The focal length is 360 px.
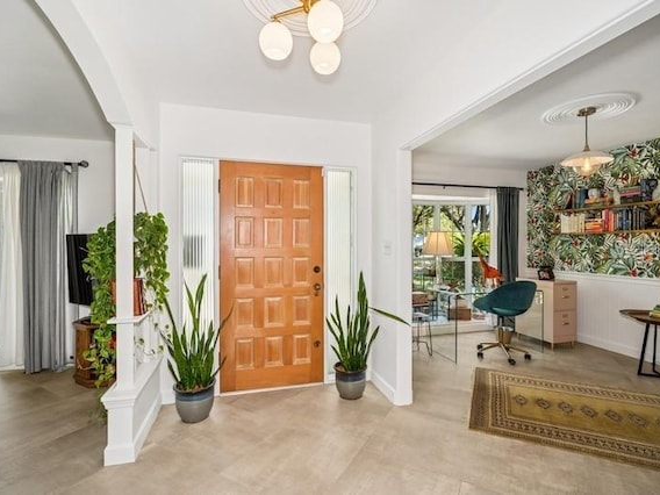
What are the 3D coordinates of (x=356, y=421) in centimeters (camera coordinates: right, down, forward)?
(20, 130, 269)

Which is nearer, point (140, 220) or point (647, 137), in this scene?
point (140, 220)

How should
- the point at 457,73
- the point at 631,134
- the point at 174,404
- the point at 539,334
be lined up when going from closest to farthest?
the point at 457,73 < the point at 174,404 < the point at 631,134 < the point at 539,334

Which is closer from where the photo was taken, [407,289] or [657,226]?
[407,289]

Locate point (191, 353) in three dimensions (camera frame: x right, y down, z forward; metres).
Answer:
(-1.03, 0.79, 2.66)

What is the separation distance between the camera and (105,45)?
1.80 meters

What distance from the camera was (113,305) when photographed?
94.6 inches

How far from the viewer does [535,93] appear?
2.82 meters

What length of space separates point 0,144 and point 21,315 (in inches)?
71.5

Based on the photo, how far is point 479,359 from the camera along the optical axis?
4.18 m

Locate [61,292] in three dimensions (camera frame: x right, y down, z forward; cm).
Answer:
(-287, 48, 382)

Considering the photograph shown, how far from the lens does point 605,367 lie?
390cm

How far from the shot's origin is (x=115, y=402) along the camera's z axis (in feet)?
7.02

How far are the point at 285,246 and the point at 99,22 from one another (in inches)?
80.2

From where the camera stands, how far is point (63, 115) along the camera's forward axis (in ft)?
10.7

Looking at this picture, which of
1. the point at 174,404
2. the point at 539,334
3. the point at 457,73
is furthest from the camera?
the point at 539,334

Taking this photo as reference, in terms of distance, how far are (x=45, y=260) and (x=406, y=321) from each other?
371cm

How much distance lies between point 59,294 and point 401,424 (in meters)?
3.69

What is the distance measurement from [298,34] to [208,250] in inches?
74.0

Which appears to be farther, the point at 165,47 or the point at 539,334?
the point at 539,334

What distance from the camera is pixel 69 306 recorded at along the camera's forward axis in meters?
3.91

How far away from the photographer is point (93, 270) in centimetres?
246

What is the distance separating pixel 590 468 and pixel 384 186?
2397 millimetres
